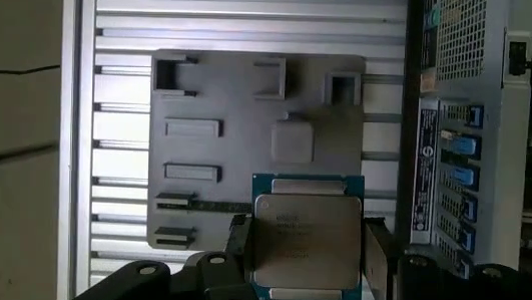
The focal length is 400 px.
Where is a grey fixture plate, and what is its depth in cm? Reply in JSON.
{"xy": [257, 96], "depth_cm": 37.1}
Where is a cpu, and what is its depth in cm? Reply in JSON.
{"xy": [307, 236], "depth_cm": 15.7}
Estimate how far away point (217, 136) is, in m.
0.406
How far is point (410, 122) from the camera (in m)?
0.386
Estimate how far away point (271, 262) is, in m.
0.158
